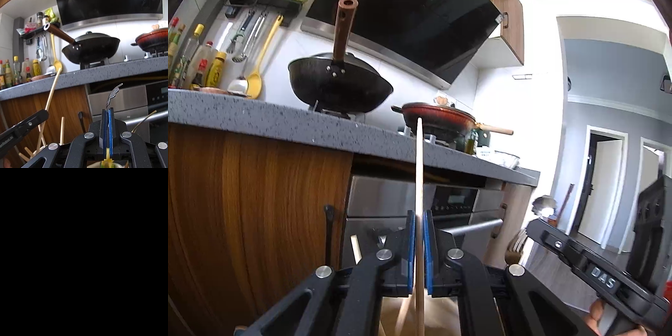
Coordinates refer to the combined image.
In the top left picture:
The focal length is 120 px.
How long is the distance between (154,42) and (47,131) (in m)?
0.70

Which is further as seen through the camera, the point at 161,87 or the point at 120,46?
the point at 120,46

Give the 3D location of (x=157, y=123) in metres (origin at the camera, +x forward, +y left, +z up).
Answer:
(0.354, -0.271, -0.152)

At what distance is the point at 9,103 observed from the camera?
472 mm

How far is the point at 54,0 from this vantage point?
2.850 feet

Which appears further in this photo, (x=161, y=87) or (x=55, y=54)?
(x=55, y=54)

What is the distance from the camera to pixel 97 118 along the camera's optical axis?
0.39 m

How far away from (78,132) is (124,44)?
0.78 metres

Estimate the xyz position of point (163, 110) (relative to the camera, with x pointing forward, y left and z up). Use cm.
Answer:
(34.5, -29.1, -10.1)

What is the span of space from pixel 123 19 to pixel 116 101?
786mm

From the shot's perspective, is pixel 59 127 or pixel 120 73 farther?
pixel 59 127

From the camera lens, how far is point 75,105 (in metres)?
0.41

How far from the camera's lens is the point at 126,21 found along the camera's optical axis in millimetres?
860

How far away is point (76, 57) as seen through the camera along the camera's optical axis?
2.027 ft

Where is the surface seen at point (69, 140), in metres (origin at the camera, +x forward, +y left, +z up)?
(0.425, 0.068, -0.223)

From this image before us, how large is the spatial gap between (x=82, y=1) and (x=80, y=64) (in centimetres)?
55.9

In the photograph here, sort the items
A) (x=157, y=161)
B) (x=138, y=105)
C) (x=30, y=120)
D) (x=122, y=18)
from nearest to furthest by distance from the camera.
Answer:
(x=157, y=161)
(x=30, y=120)
(x=138, y=105)
(x=122, y=18)

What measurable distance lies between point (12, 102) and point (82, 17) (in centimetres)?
79.9

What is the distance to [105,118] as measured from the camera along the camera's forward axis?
10.4cm

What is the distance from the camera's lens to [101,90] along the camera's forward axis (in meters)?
0.40

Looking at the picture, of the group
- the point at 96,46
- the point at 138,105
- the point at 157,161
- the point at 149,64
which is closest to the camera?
the point at 157,161

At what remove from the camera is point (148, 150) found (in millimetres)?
63

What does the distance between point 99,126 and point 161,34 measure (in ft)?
2.06
